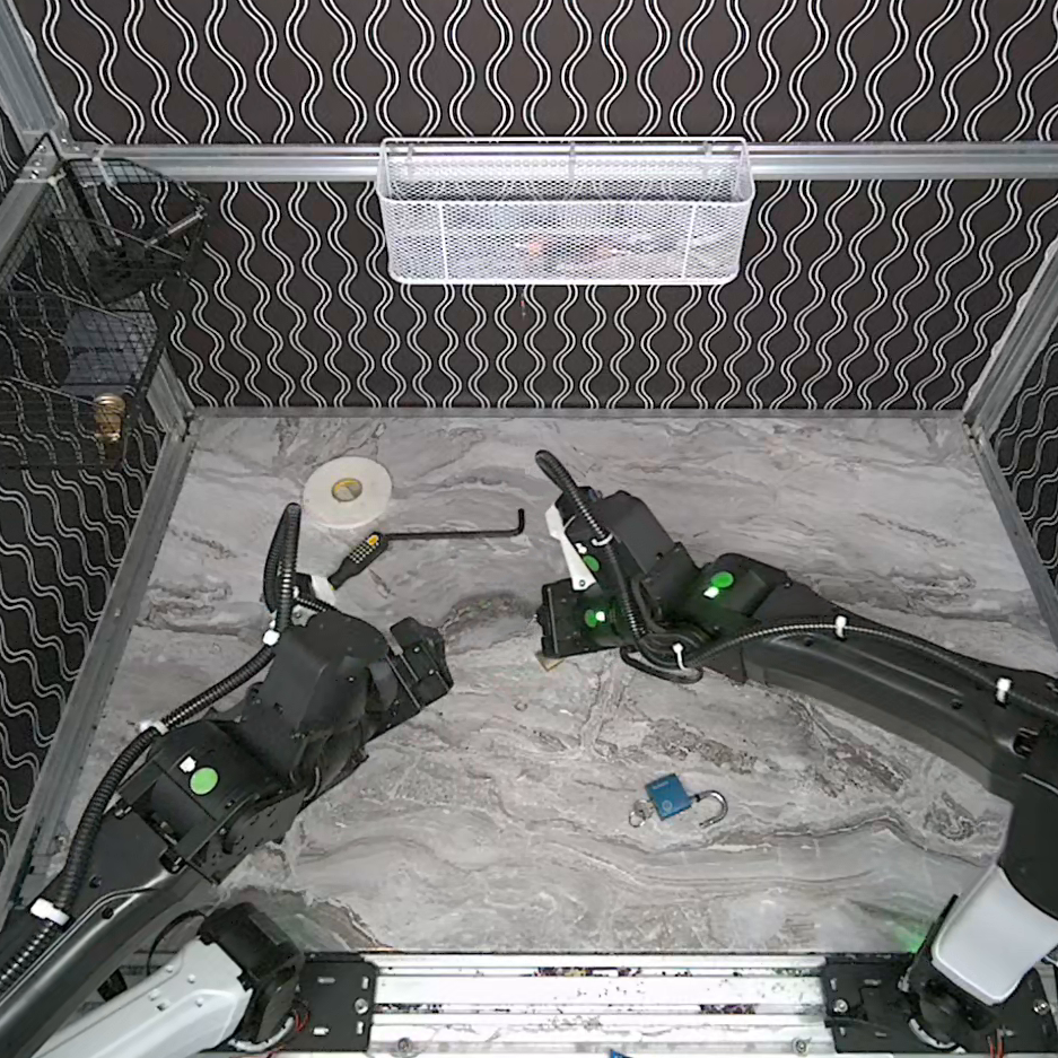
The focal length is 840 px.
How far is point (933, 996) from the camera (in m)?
0.662
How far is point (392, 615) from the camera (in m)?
1.015
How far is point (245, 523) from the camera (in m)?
1.098
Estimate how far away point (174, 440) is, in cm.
124.6
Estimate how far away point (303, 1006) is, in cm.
75.0
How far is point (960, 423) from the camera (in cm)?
123.5
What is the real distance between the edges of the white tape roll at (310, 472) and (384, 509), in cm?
11.7
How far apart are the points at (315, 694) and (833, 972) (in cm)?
56.9
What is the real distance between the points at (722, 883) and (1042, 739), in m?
0.455
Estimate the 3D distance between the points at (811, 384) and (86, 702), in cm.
103.9
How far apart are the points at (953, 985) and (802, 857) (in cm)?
20.9
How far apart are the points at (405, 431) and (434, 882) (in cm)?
61.0
